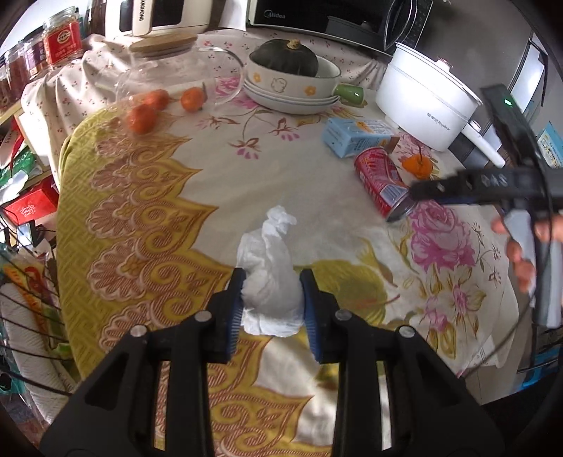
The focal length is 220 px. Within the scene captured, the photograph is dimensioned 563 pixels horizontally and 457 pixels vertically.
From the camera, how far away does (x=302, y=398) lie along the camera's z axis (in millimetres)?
119

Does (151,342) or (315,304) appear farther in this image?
(315,304)

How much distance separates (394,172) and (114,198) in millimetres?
323

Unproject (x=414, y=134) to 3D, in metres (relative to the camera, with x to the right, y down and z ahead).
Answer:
(0.289, -0.177, 0.342)

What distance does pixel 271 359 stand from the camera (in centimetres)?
13.4

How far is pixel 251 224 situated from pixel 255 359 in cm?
11.3

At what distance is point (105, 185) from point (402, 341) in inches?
10.81

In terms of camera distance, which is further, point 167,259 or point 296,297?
point 167,259

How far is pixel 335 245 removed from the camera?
197mm

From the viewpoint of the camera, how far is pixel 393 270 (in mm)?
193

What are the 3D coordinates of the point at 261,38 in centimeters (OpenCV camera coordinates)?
(-2.1, -36.3, 31.3)

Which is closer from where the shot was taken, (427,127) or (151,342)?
(151,342)

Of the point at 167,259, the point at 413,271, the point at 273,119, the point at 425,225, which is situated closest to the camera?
the point at 167,259

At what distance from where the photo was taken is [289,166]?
0.795 feet

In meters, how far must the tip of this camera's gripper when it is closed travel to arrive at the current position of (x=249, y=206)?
0.089

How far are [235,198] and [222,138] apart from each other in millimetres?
96

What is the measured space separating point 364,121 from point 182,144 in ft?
0.813

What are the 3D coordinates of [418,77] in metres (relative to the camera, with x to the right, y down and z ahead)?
(0.272, -0.266, 0.262)

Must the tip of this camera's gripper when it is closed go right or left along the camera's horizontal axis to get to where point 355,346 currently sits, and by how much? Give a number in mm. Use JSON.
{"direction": "right", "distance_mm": 28}

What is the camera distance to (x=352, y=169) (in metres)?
0.262

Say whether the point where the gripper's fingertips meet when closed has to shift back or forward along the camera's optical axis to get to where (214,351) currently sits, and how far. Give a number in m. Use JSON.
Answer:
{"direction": "back", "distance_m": 0.068}

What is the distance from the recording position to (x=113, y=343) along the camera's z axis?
4.40 inches

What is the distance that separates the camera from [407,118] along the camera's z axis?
1.088 ft

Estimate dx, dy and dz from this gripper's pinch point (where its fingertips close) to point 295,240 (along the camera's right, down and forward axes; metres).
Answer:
(0.021, -0.018, 0.061)

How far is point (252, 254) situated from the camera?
0.114 metres

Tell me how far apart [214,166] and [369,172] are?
17.1cm

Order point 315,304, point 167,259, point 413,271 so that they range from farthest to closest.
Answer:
point 413,271 → point 167,259 → point 315,304
